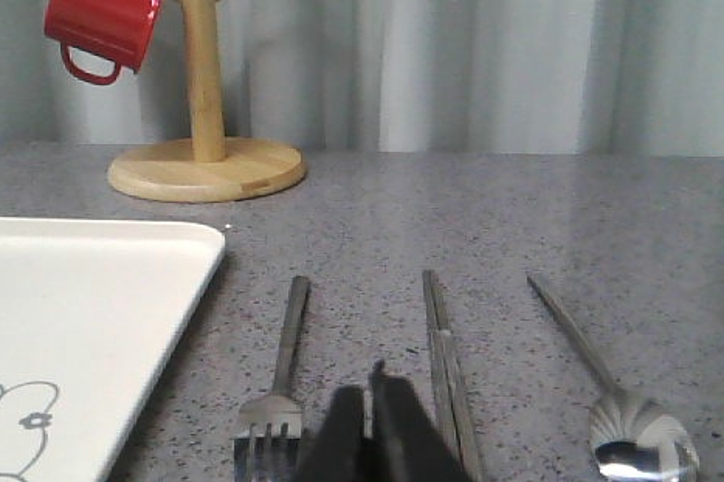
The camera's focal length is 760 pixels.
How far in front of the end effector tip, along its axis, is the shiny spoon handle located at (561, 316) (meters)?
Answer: 0.240m.
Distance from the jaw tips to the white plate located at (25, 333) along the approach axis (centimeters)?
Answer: 21.7cm.
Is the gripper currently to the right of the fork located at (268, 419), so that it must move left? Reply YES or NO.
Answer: YES.
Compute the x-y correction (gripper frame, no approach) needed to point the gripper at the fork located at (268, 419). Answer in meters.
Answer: Left by 0.037m, down by 0.092m.
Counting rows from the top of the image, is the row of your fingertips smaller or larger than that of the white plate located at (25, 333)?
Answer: Larger.
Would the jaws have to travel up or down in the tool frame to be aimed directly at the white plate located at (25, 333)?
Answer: Down.
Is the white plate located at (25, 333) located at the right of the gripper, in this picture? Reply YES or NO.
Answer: NO.
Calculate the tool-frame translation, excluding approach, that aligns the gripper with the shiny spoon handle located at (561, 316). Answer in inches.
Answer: Right by 3.7in, down by 4.0in.
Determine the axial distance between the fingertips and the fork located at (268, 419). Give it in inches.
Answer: 5.5in.
